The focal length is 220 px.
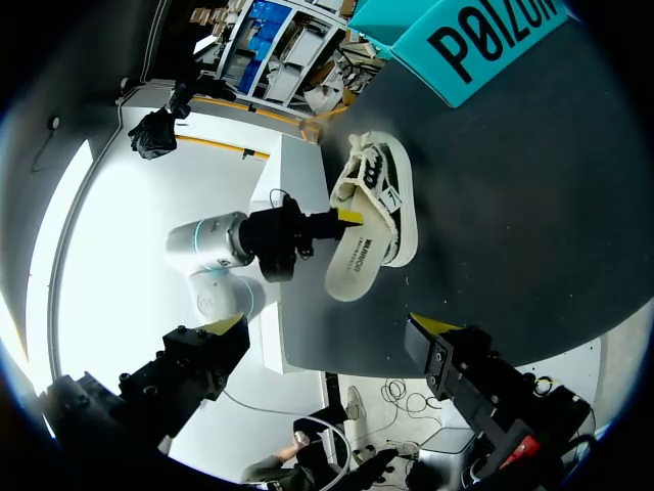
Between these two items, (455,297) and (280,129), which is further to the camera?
(280,129)

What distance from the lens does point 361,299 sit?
0.411m

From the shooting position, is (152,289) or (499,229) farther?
(152,289)

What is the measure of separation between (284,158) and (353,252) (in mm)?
390

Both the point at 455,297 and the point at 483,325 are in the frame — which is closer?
the point at 483,325

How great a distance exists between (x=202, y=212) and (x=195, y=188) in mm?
234

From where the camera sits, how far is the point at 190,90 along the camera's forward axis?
1.270 m

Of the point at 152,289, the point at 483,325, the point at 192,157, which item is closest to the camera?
the point at 483,325

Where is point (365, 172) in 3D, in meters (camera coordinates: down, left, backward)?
(-0.106, -0.053, -0.306)

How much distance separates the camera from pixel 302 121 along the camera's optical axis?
6.612 feet

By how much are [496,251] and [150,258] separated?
72.19 inches

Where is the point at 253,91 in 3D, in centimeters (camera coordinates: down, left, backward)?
(-174.3, 86.9, -191.6)

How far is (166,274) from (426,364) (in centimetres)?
171.4

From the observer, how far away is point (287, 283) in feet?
2.449

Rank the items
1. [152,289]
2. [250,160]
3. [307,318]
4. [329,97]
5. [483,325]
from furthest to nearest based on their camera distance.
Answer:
[329,97] > [250,160] > [152,289] > [307,318] > [483,325]

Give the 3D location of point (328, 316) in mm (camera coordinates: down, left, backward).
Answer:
(175, 3, -501)

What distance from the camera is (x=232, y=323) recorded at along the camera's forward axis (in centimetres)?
10.1

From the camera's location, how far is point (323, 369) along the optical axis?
0.486 meters

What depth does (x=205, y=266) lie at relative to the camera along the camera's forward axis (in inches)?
13.15

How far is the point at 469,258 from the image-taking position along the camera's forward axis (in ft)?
0.779

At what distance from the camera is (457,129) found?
0.259 meters

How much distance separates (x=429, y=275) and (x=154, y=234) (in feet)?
5.847

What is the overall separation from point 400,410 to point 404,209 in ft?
4.529
